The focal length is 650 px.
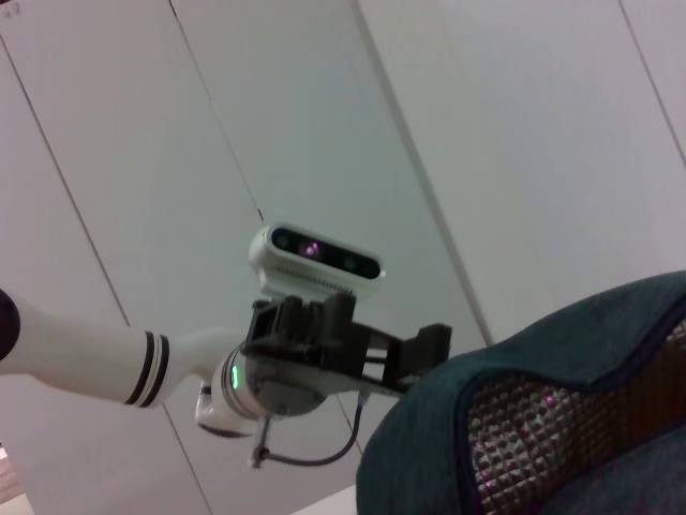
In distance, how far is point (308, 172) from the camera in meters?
1.407

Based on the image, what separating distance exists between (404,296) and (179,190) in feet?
1.783

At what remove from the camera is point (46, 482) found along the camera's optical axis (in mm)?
1415

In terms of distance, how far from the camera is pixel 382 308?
1.456 m

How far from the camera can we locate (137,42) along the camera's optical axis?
1341 mm

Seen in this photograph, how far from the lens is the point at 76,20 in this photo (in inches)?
52.06

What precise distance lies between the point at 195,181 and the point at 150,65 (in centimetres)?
25.1

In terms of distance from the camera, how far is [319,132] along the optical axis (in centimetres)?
139.2

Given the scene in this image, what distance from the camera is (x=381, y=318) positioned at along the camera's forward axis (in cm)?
145.9

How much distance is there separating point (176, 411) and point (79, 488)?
262 millimetres

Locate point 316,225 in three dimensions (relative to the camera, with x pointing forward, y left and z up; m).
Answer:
(1.424, 0.074, 0.075)

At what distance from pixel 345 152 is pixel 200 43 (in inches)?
14.62

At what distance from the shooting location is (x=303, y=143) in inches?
54.95

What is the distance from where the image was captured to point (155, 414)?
4.698ft

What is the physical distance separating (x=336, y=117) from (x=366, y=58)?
0.136 m

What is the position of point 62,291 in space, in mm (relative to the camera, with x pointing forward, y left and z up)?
(1399, 615, -67)

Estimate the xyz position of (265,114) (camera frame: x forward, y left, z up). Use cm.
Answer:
(138.3, 18.1, 30.9)

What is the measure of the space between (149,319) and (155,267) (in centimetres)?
11.4
